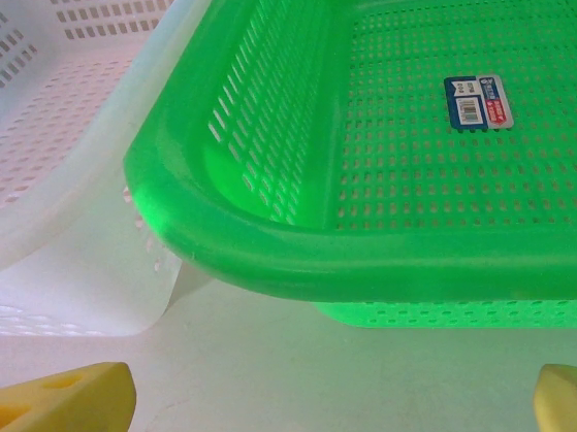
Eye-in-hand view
1. Bucketing x into two bins where bin 0 is the right half, which does the part of the white basket seen at <86, 271> fall in, column 0 or column 1?
A: column 1
B: column 0
A
2. Scanning this image left to right, as in English, would you reach the white basket seen at <86, 271> before or after the centre?
A: after
B: before
B
